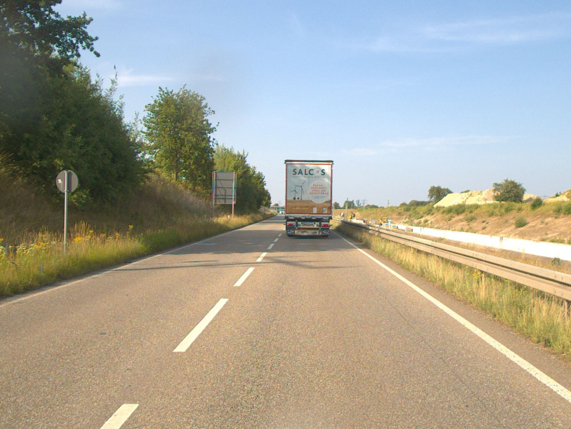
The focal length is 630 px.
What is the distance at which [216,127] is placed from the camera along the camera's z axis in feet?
229

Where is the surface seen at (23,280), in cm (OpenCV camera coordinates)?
(-504, 122, 1240)

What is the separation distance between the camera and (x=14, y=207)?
23016 millimetres

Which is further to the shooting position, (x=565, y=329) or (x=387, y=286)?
(x=387, y=286)

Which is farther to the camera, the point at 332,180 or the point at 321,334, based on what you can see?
the point at 332,180

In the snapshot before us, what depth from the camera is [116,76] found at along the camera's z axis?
1541 inches

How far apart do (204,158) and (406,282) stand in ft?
187

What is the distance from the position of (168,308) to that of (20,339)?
2720 millimetres

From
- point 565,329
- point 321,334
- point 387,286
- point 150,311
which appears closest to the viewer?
point 565,329

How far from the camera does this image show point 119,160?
109 ft

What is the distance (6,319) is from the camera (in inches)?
367

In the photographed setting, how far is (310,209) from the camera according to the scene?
108ft

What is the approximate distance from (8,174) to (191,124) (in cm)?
4362

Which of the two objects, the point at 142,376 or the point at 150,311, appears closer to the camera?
the point at 142,376

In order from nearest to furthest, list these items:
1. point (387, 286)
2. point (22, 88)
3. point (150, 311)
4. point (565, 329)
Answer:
1. point (565, 329)
2. point (150, 311)
3. point (387, 286)
4. point (22, 88)

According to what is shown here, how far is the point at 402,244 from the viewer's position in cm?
2099

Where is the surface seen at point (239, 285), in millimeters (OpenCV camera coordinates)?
(-936, 1380, 12882)

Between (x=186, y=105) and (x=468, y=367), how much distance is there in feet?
218

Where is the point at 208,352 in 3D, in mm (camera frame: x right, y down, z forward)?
(-834, 1434, 6909)

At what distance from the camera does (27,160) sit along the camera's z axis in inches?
1089

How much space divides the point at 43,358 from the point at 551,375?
16.9ft

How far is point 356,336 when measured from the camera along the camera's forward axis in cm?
776

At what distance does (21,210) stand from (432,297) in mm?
17330
